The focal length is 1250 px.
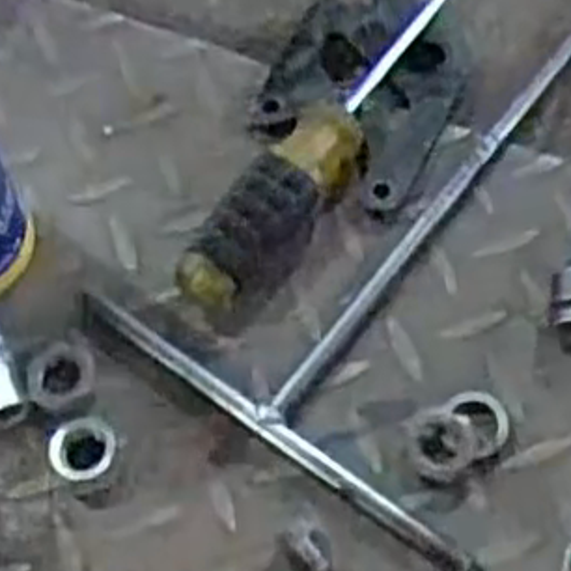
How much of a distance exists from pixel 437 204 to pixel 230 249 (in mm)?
95

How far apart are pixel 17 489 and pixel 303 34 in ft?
0.804

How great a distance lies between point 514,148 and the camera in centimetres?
56.0

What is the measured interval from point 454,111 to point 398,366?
13.3 centimetres

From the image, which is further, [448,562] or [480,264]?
[480,264]

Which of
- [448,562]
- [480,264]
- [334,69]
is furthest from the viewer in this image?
[334,69]

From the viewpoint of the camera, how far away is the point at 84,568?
1.600 feet

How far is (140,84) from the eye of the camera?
0.591 metres

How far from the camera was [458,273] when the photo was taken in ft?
1.745

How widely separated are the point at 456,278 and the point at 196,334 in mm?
112

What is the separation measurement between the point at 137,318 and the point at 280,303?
6.0 centimetres

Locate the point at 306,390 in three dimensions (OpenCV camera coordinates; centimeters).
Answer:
(0.9, 4.2, 50.6)

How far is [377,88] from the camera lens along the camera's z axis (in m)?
0.568

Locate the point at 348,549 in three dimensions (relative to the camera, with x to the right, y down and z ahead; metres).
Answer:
(0.024, 0.101, 0.481)

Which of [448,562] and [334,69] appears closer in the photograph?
[448,562]

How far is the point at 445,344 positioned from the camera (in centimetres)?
51.5

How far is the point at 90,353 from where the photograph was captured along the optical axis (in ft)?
1.710

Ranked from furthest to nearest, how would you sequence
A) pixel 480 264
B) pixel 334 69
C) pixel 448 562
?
1. pixel 334 69
2. pixel 480 264
3. pixel 448 562

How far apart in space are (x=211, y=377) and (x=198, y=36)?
0.180 metres

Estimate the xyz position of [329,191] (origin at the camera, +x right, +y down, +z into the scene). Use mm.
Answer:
(19, -40, 537)

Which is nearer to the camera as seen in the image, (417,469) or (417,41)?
(417,469)

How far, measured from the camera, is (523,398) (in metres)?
0.501

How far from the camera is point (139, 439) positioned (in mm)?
501
